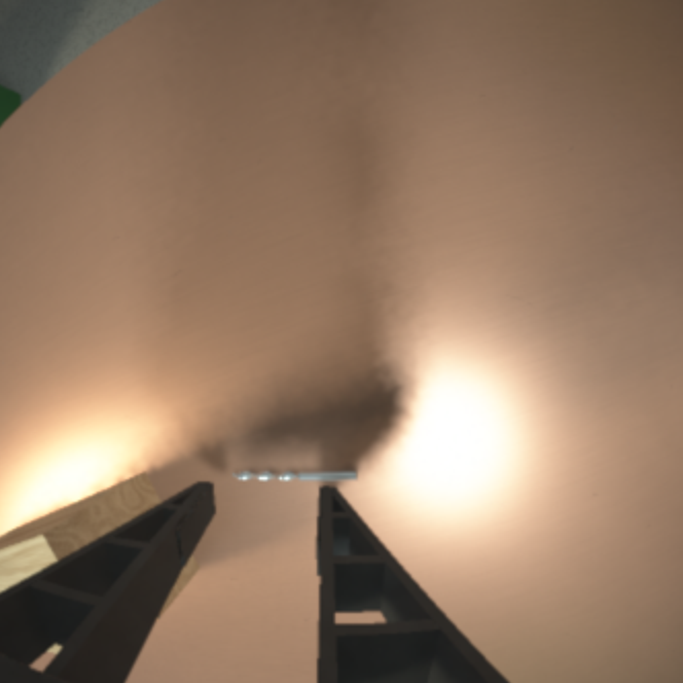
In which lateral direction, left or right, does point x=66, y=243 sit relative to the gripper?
left
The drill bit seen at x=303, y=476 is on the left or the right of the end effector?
right
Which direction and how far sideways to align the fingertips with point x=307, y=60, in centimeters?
1.4 cm right
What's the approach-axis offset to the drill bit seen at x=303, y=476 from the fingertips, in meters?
~0.014 m
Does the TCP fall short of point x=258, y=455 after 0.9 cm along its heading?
yes
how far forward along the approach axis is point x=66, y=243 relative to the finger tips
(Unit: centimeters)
~3.9 cm
